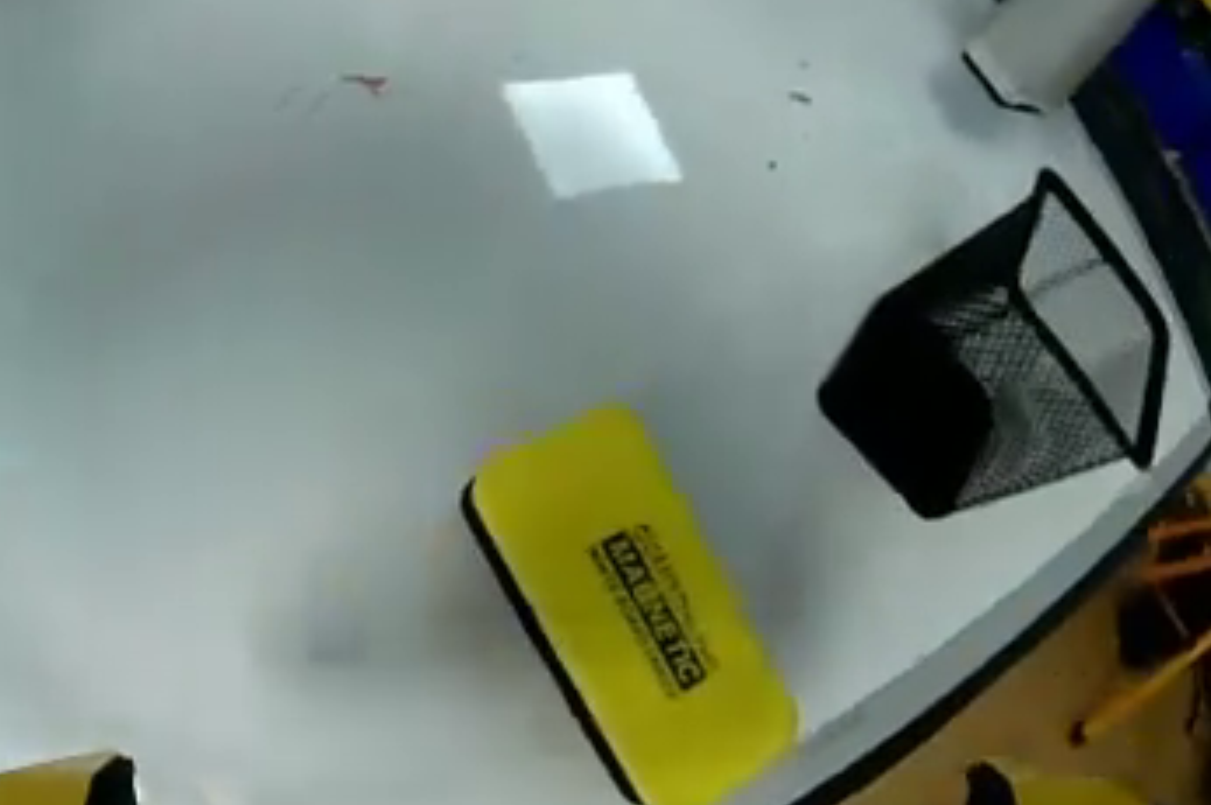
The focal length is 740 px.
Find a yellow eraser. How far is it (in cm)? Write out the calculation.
Pixel: (582, 523)
Opposite edges: (546, 660), (722, 567)
Size in the image = √((722 - 546)² + (660 - 567)²) = 199 px
Physical size ≈ 5.4 cm
Distance from the camera = focal length · physical size / size in the image = 740 · 5.4 / 199 = 20.1 cm
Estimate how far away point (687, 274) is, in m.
0.25
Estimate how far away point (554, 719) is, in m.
0.20
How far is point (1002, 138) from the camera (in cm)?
35.9
